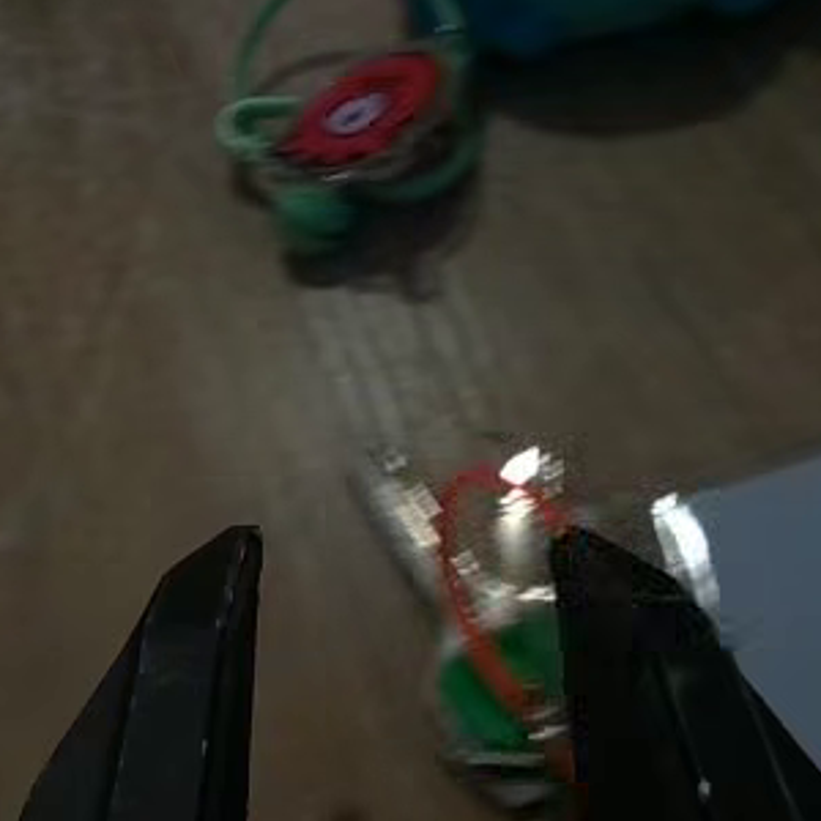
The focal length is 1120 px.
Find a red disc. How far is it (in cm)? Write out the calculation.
Pixel: (370, 105)
Edges: (298, 162), (434, 60)
Size in pixels = sqrt((434 - 298)^2 + (162 - 60)^2) = 170 px
Actual size: about 3.1 cm
Distance = focal length * actual size / size in pixels = 1120 * 3.1 / 170 = 20.4 cm
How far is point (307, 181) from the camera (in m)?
0.20
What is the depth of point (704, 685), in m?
0.08
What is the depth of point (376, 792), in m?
0.15
